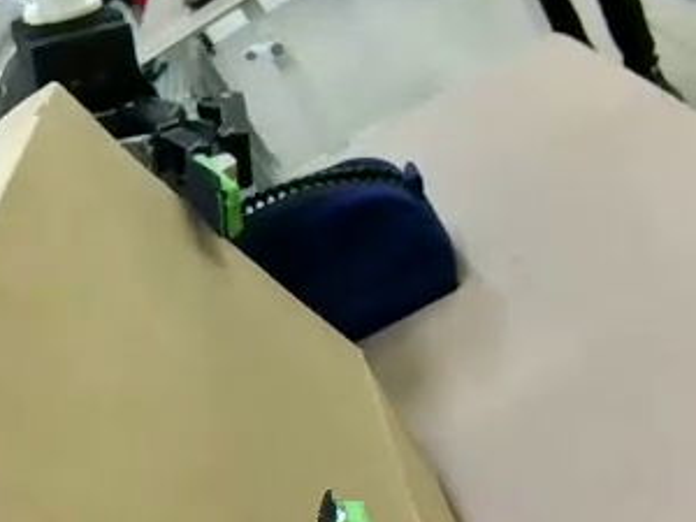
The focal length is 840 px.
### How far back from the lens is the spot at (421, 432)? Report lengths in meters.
About 0.455m from the camera.

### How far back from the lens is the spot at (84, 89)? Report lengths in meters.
About 0.384m from the camera.

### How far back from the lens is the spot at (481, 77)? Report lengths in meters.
About 0.800m from the camera.

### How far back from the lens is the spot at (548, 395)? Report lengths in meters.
About 0.430m from the camera.

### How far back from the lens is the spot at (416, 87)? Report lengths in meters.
About 3.202m from the camera.

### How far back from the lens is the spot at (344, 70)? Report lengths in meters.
About 3.770m from the camera.

